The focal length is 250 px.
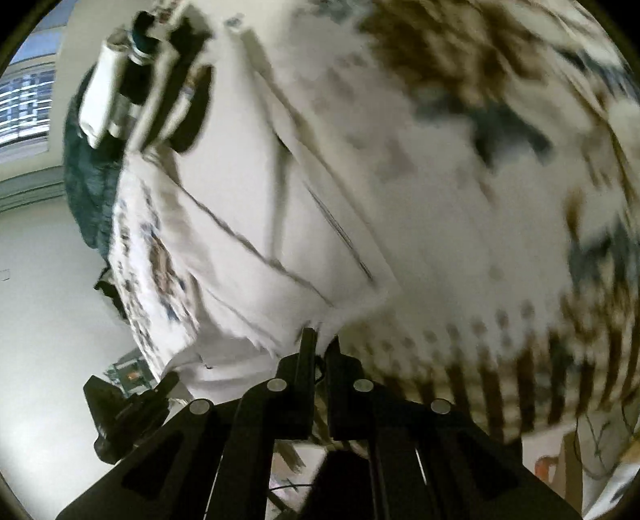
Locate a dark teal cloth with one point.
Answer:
[90, 190]

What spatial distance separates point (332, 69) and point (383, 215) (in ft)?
0.471

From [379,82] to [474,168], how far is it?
101 mm

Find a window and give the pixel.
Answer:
[22,98]

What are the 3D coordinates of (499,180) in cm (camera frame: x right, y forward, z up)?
(11.8, 12.7, 5.3)

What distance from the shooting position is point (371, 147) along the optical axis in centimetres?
17.6

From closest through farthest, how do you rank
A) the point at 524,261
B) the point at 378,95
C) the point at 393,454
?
the point at 393,454
the point at 524,261
the point at 378,95

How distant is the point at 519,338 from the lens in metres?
0.133

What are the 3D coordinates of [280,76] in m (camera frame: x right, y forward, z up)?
(-0.041, 0.209, 0.194)

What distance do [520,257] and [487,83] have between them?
4.88 inches

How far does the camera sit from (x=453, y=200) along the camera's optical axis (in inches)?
5.90

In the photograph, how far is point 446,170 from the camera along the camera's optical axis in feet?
0.487

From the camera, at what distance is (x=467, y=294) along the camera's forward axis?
0.155 m

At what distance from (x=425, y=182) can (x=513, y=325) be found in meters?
0.123

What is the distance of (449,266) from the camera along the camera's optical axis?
160 millimetres

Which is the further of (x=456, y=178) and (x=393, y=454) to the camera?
(x=456, y=178)

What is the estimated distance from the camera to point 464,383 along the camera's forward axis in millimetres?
166

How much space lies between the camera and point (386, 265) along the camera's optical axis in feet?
0.624

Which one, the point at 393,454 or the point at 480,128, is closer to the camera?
the point at 393,454
